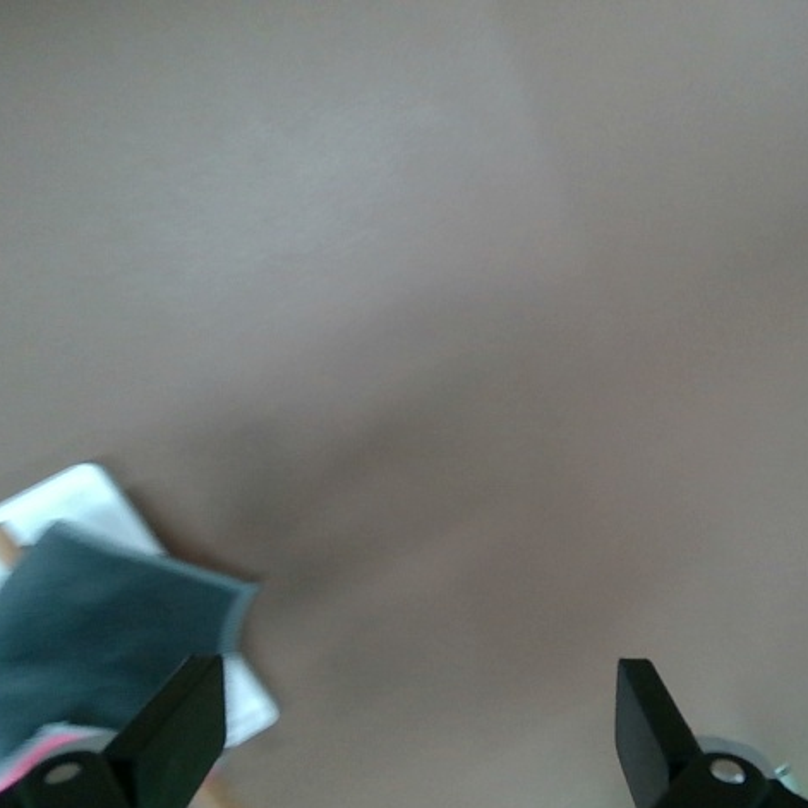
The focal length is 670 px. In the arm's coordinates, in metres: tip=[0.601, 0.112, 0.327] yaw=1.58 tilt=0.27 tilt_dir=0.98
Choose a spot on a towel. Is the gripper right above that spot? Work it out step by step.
Towel: at (78, 644)
Where the gripper would land: (350, 402)
Gap right in the picture ~ -0.167 m
Gap up in the picture ~ -0.109 m
Picture right, in the arm's axes = (cos(yaw), sin(yaw)) = (cos(1.58), sin(1.58)) = (-0.009, 1.000)
Picture up, in the arm's axes = (-sin(yaw), cos(yaw)) = (-1.000, -0.009)
Move = gap right * picture right + gap up * picture up = -0.167 * (-0.009, 1.000) + (-0.109) * (-1.000, -0.009) = (0.111, -0.166) m
Target = tip + move = (0.601, 0.112) + (0.111, -0.166) = (0.712, -0.054) m
Length of the move = sqrt(0.111**2 + (-0.166)**2) = 0.200 m
Lined up (within 0.02 m)? 0.200 >= 0.02, so no
